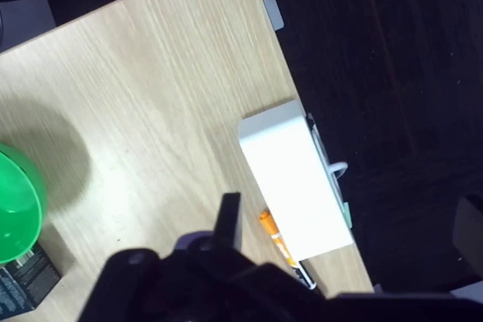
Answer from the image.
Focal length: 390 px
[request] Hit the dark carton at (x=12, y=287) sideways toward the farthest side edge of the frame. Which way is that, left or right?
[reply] right
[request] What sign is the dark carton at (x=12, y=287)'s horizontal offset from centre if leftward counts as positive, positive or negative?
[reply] positive
